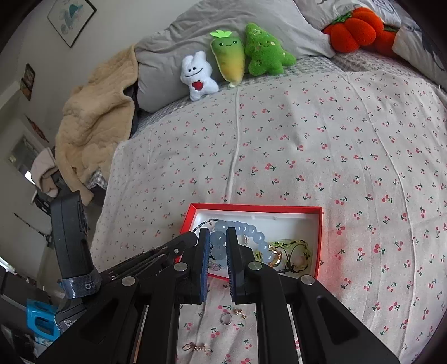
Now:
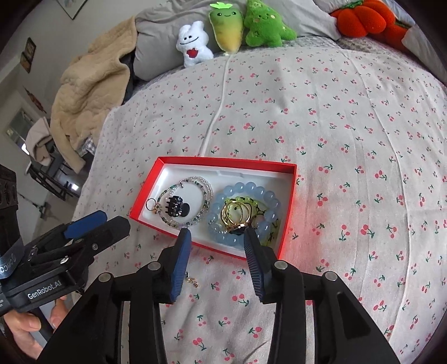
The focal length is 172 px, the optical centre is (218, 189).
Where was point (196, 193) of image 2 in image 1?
hidden
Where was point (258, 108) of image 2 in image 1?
[275, 146]
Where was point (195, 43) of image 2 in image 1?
[199, 75]
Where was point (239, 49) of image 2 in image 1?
[243, 79]
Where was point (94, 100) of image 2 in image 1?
[99, 133]
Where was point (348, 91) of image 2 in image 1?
[353, 118]
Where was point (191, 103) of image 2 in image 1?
[207, 141]
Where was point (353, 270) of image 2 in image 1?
[370, 282]
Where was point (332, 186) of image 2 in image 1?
[348, 216]
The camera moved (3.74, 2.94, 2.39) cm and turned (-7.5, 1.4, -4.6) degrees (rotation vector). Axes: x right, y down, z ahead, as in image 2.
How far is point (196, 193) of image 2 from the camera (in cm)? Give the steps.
Same point in image 1: hidden, so can't triangulate
Estimated depth ≈ 20.1 cm
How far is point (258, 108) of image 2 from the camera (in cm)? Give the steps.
Same point in image 1: (275, 146)
Lens distortion: too large to triangulate
Estimated depth ≈ 26.9 cm
